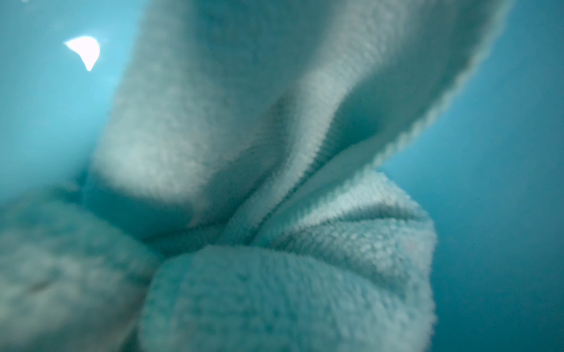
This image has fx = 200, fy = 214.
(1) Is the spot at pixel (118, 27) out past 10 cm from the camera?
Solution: no
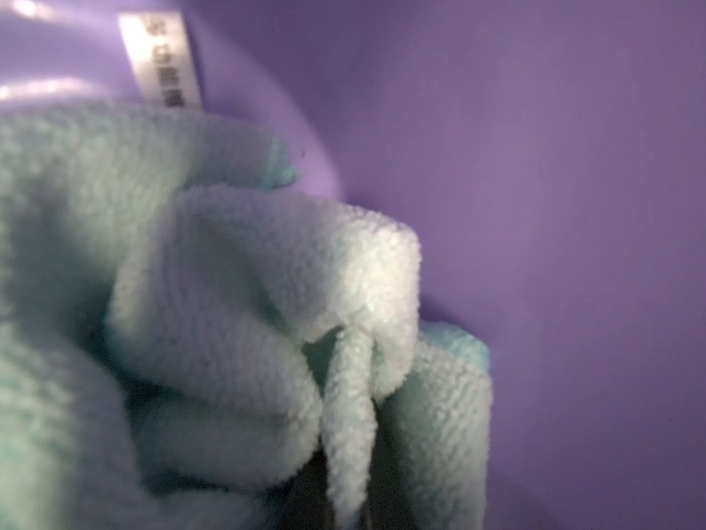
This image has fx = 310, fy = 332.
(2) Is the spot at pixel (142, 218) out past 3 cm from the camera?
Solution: yes
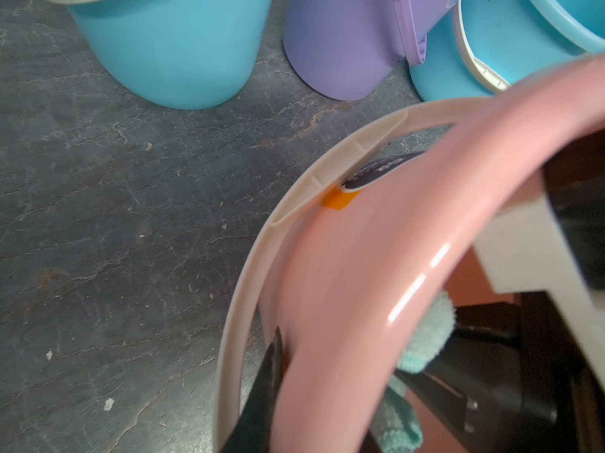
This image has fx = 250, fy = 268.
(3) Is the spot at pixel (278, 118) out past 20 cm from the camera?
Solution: yes
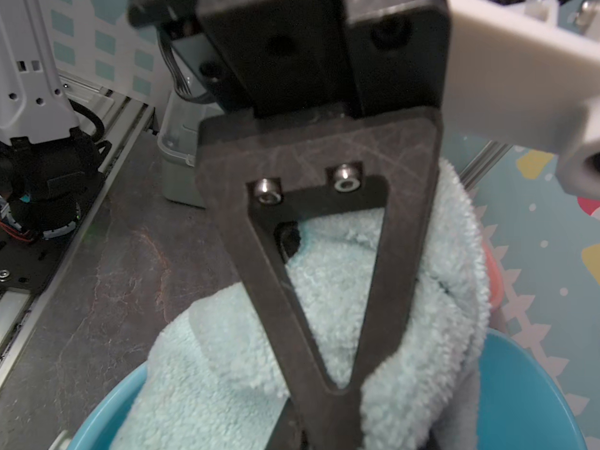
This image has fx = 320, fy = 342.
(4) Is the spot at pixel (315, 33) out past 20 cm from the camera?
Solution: no
